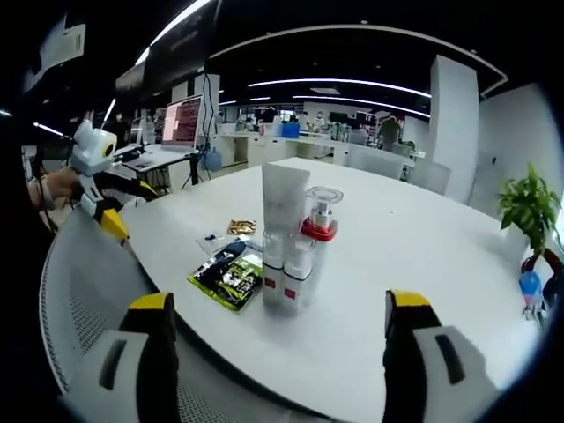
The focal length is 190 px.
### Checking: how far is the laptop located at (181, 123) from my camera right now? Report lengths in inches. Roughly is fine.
27 inches

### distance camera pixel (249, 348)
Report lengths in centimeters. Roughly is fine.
18 centimeters

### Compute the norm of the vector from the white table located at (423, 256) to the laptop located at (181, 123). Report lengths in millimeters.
982 millimeters

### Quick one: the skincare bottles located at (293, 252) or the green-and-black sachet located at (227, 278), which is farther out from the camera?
the green-and-black sachet

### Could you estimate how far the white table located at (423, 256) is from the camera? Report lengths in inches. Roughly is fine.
13 inches

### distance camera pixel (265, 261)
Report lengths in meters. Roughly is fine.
0.21 meters

